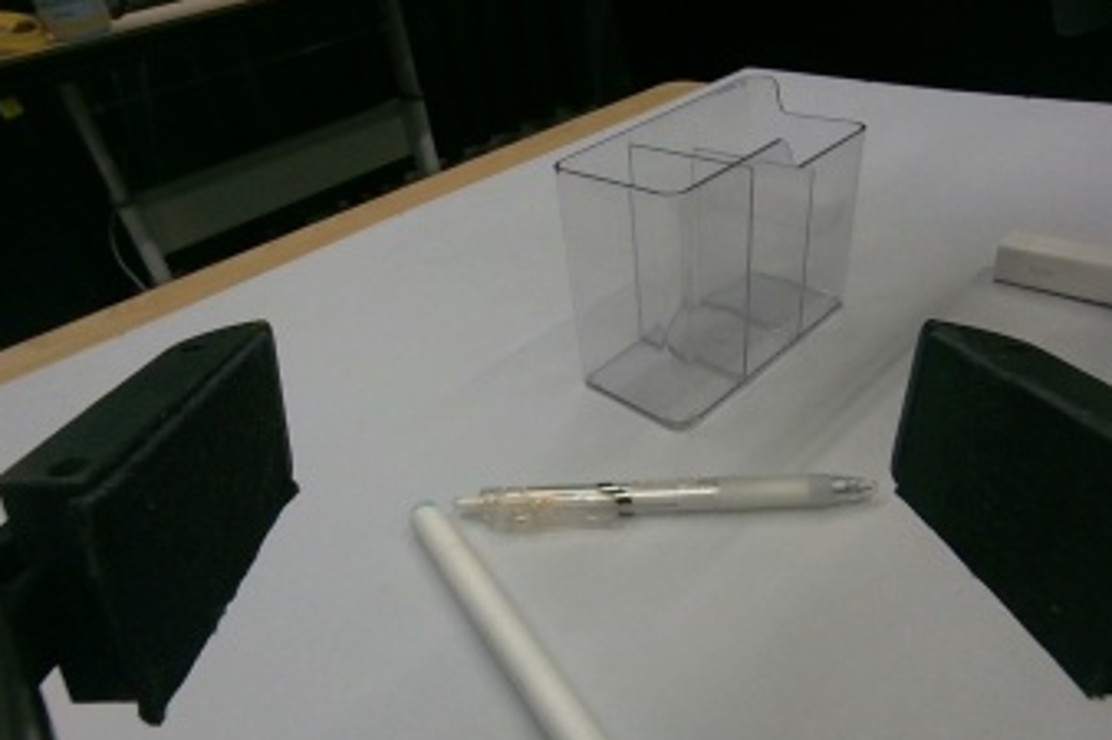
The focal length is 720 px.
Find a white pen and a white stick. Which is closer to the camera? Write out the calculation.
White pen: at (580, 504), depth ≈ 26.6 cm
White stick: at (491, 610), depth ≈ 22.4 cm
Comparison: 22.4 < 26.6
Closer: white stick
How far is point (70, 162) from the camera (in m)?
1.627
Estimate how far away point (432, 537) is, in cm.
25.3
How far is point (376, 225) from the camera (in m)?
0.519
